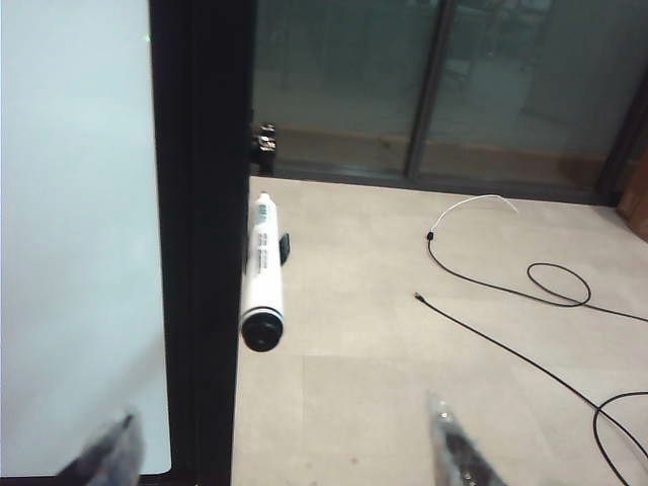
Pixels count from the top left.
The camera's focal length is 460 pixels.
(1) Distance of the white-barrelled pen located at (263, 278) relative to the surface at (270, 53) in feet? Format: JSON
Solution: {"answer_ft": 6.7}
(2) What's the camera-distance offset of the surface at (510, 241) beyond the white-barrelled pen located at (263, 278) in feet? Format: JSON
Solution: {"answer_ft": 6.4}
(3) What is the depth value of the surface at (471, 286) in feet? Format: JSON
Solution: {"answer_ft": 5.8}
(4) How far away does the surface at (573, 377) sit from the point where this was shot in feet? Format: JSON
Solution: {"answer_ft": 4.7}
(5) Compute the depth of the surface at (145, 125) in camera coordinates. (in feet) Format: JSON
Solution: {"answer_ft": 0.6}
